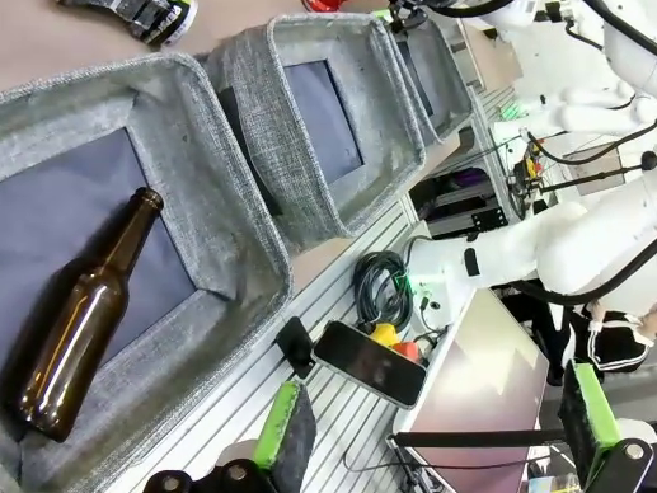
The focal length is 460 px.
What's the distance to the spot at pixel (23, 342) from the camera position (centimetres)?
The spot at pixel (23, 342) sits about 26.5cm away.
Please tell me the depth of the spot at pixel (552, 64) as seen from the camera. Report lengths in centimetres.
275.5cm.
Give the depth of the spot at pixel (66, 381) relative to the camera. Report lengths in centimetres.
Its depth is about 24.8cm.
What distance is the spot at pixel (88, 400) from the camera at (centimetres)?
The spot at pixel (88, 400) sits about 29.1cm away.
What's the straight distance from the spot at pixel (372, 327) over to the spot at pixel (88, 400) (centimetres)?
roughly 58.4cm
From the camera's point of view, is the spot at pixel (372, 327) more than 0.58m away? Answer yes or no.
yes
